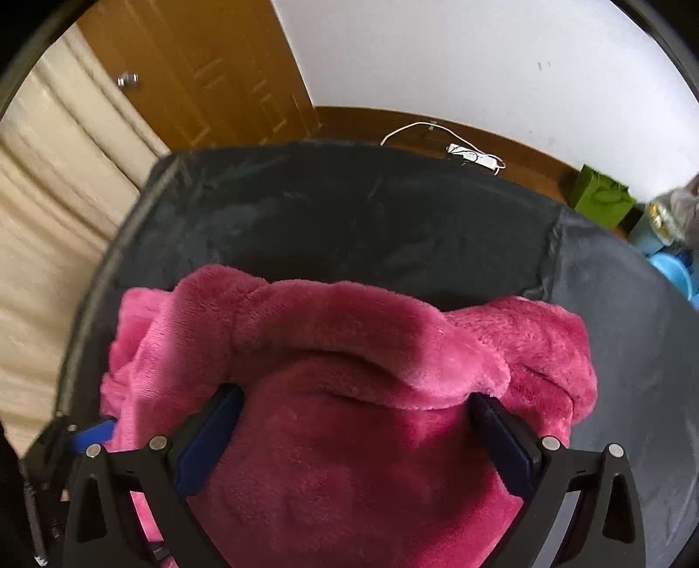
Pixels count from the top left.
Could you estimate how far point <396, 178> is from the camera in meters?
0.233 metres
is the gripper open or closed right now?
The gripper is open.
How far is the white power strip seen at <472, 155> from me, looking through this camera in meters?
1.100 metres
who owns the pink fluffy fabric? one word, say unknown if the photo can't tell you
Unknown
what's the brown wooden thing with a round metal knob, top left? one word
Door
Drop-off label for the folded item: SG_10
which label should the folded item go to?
It should go to SG_10.
